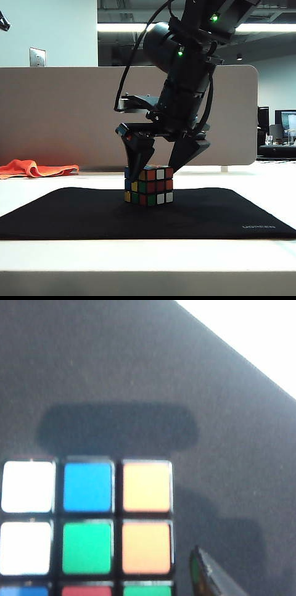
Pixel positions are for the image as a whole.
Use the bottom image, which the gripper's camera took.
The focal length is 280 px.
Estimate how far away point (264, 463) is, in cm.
15.1
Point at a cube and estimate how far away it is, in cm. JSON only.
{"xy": [87, 522], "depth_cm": 8.9}
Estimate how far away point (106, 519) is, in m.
0.089
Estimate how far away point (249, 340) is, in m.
0.161
